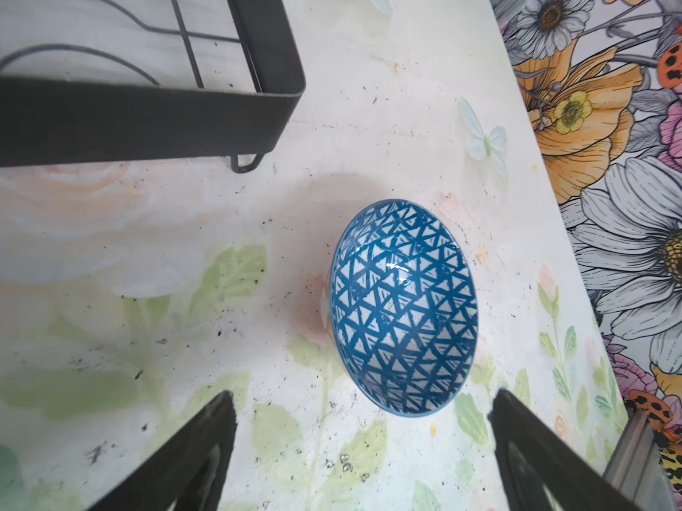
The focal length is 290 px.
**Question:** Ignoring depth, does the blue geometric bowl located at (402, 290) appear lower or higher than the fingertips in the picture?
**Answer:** In the picture, the blue geometric bowl located at (402, 290) appears higher than the fingertips.

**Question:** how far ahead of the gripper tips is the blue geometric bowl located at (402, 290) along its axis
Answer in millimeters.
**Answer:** Roughly 119 mm ahead of the tips.

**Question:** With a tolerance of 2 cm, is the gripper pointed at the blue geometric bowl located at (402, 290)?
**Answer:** no

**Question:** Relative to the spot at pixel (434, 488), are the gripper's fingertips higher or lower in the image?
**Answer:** In the image, the gripper's fingertips appear higher than the spot at pixel (434, 488).

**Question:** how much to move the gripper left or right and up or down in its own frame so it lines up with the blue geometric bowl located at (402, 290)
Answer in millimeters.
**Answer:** Go 27 mm right and 38 mm down.

